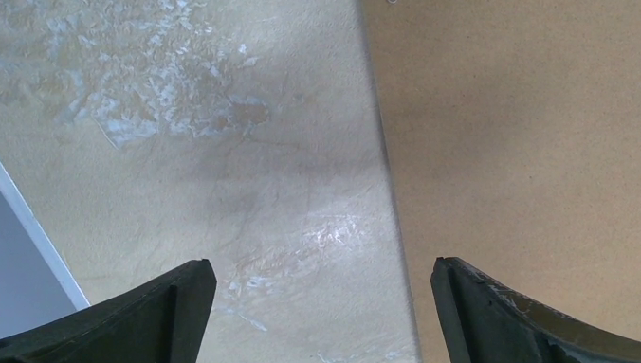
Estimate depth: point [45, 269]. Answer in centimeters. 20.6 cm
Give an estimate of the distance between point [354, 17] and point [484, 212]. Answer in centimeters. 10.9 cm
the depth at point [247, 272], in centimeters? 20.6 cm
Let me know the depth of point [160, 75]. Answer in centimeters. 17.5 cm
Estimate how far from the lens point [484, 212] is. Answer in centimeters. 19.4 cm
